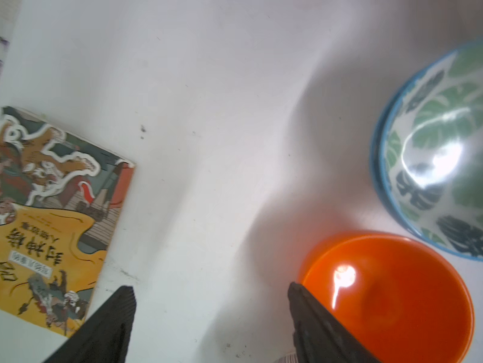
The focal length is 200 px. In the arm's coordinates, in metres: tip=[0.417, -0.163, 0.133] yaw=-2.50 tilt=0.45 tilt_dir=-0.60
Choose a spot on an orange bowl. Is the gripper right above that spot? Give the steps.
Orange bowl: at (385, 284)
Where the gripper would land: (230, 224)
Gap right in the picture ≈ 0.134 m
Gap up in the picture ≈ -0.039 m
Picture right, in the arm's axes = (cos(yaw), sin(yaw)) = (cos(-2.50), sin(-2.50)) = (-0.801, -0.598)
Picture up, in the arm's axes = (-sin(yaw), cos(yaw)) = (0.598, -0.801)
Move = gap right · picture right + gap up · picture up = 0.134 · (-0.801, -0.598) + (-0.039) · (0.598, -0.801) = (-0.131, -0.049) m
New position = tip + move = (0.417, -0.163) + (-0.131, -0.049) = (0.286, -0.212) m
Distance to move = √((-0.131)² + (-0.049)²) = 0.140 m
Lined up (within 0.02 m)? 0.140 ≥ 0.02, so no
